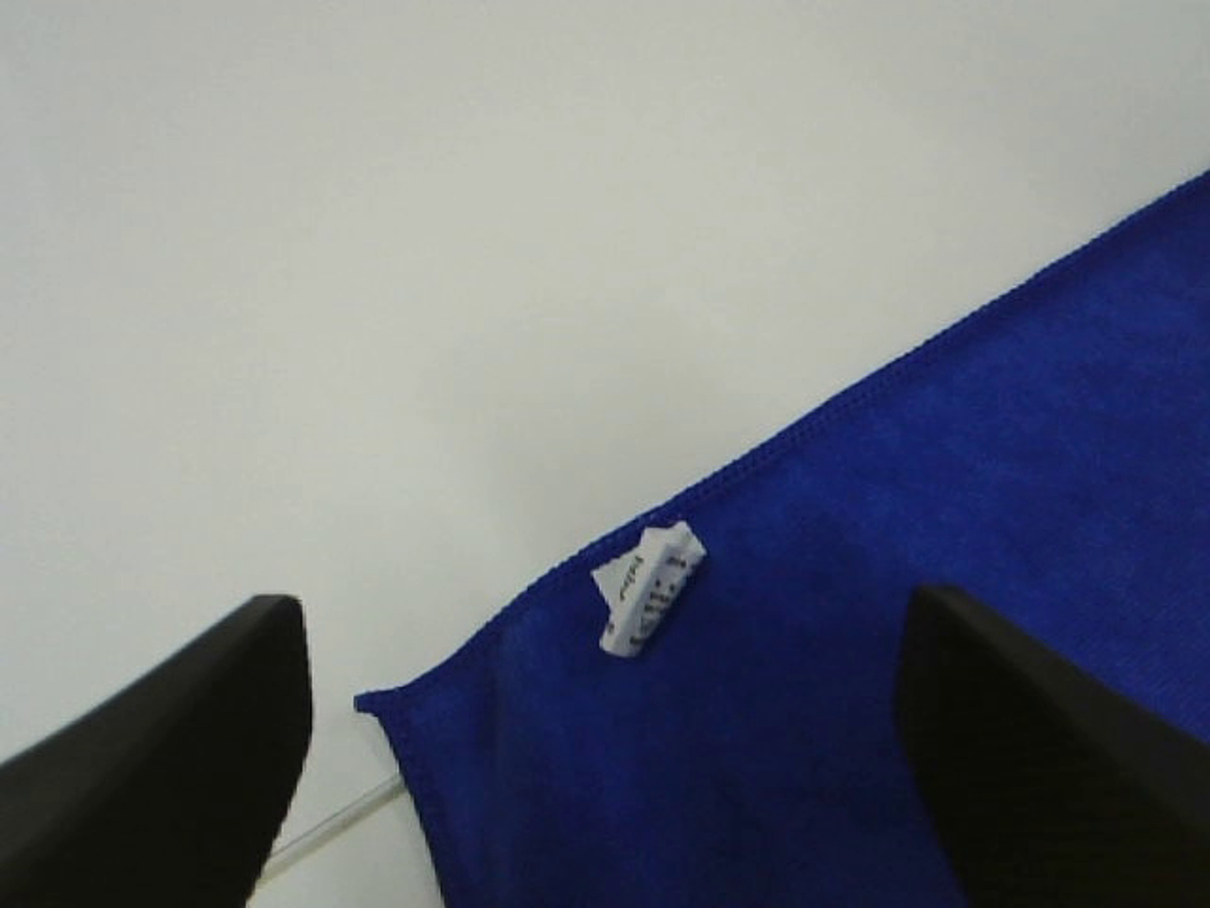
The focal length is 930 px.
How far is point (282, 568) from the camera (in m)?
0.245
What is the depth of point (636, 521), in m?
0.228
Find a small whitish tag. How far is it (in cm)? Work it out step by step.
Position in the image: (639, 585)
Edge pixels: (605, 628), (673, 526)
Size in pixels = √((673 − 605)² + (628 − 526)²) = 123 px
True size ≈ 2.9 cm
Depth = focal length × true size ÷ size in pixels = 930 × 2.9 ÷ 123 = 21.9 cm
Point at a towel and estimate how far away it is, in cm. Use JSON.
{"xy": [1023, 462], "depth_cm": 21.5}
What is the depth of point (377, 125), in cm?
36.5
